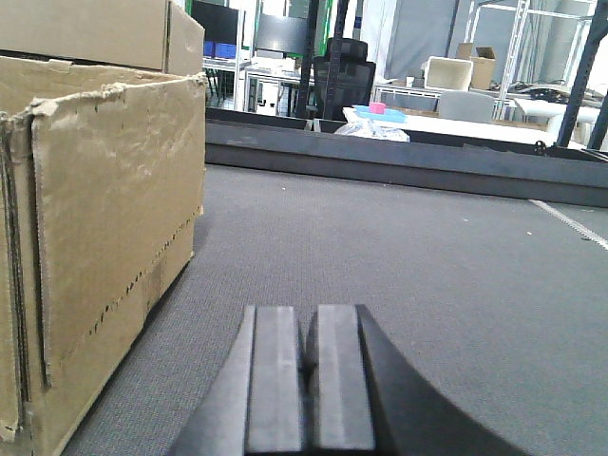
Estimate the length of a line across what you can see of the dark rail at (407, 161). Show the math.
Actual size ~ 8.0 cm
Edge pixels: (405, 184), (409, 142)
Apparent size = sqrt((409 - 405)**2 + (184 - 142)**2) = 42 px
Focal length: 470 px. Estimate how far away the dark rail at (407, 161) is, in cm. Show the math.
Depth = focal length * actual size / apparent size = 470 * 8.0 / 42 = 89.5 cm
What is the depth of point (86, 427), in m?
0.28
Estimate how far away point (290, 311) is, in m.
0.10
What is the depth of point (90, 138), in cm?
23.7
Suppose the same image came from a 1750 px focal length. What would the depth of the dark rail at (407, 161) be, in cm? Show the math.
Depth = focal length * actual size / apparent size = 1750 * 8.0 / 42 = 333.3 cm
